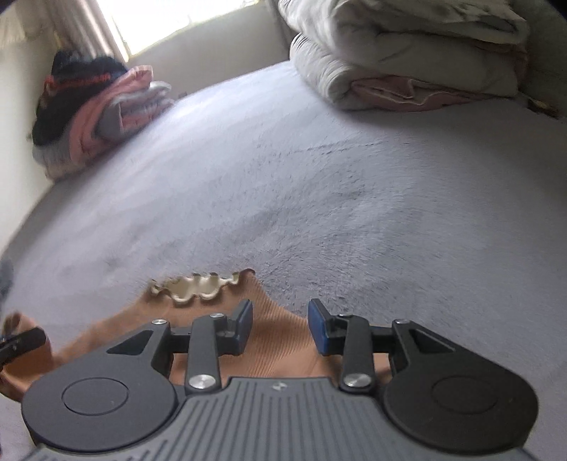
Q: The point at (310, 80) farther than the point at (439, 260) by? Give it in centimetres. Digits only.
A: 34.2
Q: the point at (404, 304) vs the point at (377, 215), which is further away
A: point at (377, 215)
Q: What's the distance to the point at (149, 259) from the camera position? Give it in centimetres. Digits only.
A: 30.4
